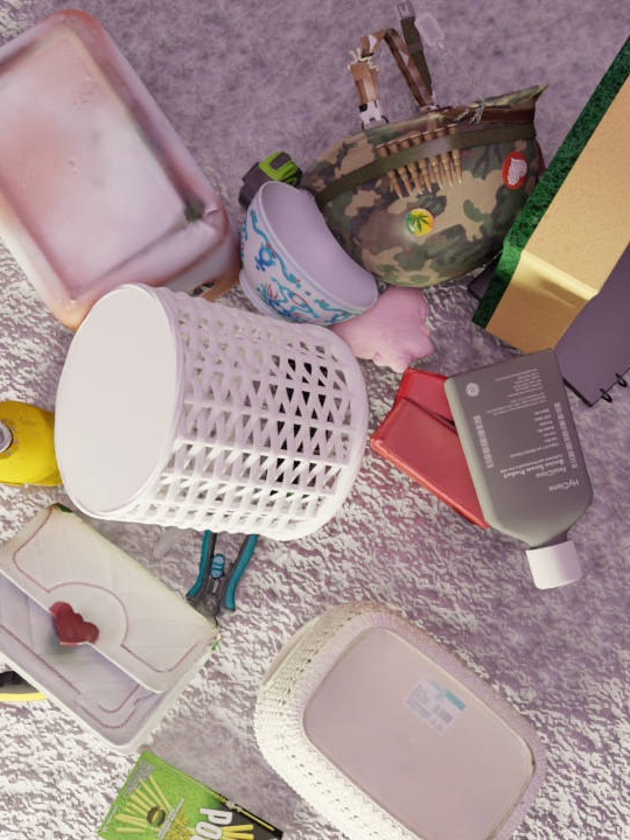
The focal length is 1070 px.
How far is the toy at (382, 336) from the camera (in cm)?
97.8
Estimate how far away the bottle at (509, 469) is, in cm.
81.8
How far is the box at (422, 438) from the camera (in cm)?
92.3
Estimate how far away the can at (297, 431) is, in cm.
98.0
